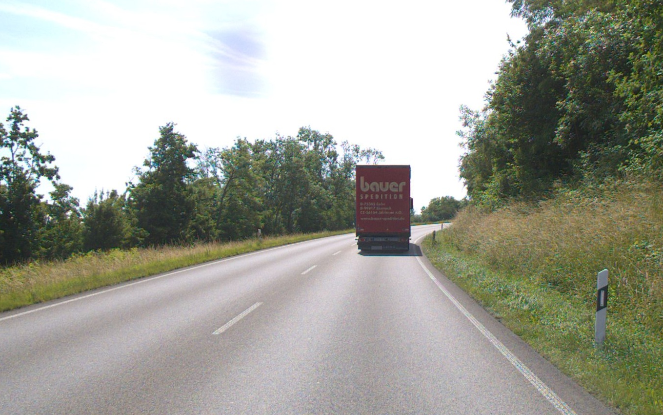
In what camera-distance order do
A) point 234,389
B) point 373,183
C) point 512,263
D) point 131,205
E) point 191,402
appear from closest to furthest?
point 191,402, point 234,389, point 512,263, point 373,183, point 131,205

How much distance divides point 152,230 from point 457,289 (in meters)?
57.1

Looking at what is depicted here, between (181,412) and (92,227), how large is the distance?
56220mm

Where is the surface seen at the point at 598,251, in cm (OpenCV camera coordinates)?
(531, 82, 1534)

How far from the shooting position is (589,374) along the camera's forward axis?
302 inches

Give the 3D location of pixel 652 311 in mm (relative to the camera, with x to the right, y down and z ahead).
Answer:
(4773, 1476, 11430)

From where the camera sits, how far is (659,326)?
36.2 ft

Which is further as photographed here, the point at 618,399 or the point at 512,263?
the point at 512,263

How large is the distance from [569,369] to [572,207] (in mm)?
13513

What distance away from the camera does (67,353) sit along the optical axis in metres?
9.40

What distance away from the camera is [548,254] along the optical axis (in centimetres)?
1806

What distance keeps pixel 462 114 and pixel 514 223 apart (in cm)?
2072

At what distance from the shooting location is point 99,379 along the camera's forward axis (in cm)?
779

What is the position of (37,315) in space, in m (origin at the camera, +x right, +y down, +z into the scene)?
(-4.90, 1.72, 13.50)

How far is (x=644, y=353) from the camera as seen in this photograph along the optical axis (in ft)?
26.8

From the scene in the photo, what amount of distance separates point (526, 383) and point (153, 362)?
3992 mm

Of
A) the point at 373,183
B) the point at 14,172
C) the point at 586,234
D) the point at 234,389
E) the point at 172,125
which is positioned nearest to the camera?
the point at 234,389

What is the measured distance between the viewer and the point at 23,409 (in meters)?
6.77

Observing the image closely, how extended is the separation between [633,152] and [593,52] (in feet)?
17.6

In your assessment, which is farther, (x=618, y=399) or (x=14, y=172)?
(x=14, y=172)

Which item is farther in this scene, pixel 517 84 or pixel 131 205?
pixel 131 205

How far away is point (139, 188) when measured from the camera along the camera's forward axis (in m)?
72.9

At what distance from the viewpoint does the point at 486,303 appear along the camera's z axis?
580 inches
